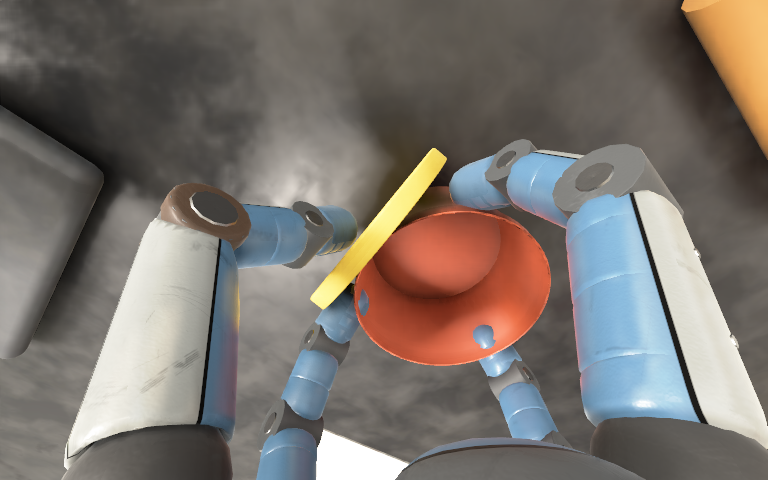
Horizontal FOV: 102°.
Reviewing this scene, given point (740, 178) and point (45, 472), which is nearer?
point (740, 178)

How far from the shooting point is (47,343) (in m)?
0.30

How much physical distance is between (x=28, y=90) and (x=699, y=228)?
456 millimetres

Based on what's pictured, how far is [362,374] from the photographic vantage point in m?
0.31

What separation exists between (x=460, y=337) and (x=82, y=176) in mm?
254

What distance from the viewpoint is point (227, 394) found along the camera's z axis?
0.189 ft

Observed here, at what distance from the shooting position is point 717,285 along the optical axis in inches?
10.03

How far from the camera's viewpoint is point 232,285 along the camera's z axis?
7.5cm

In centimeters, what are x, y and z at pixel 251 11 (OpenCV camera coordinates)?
(-7.2, -12.4, 17.0)

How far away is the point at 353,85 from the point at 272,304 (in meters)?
0.19

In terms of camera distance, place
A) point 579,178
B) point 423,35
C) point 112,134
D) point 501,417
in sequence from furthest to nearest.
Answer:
point 501,417, point 112,134, point 423,35, point 579,178

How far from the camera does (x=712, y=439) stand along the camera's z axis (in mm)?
41

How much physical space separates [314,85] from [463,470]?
0.656ft

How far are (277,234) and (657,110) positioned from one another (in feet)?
0.77

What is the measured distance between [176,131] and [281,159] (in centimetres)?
6.7

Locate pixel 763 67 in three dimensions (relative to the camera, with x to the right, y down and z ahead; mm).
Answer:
(185, -84, 153)

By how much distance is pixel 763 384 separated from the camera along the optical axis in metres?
0.31

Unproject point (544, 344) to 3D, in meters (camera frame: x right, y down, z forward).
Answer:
(0.148, 0.097, 0.290)

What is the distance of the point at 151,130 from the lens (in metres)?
0.20

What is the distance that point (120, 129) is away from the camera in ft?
0.66

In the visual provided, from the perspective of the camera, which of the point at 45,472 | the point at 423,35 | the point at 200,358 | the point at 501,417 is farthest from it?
the point at 45,472

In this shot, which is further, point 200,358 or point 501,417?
point 501,417
